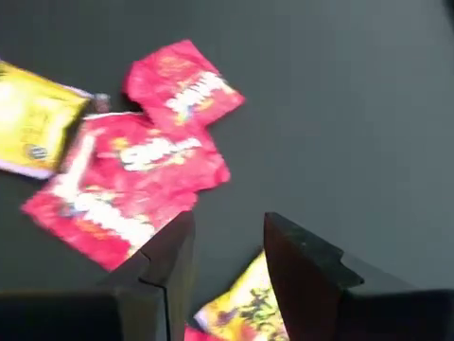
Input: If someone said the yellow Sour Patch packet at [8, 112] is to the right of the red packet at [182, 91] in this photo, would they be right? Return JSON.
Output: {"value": "no"}
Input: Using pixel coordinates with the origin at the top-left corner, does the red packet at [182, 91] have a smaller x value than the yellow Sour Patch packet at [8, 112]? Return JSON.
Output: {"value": "no"}
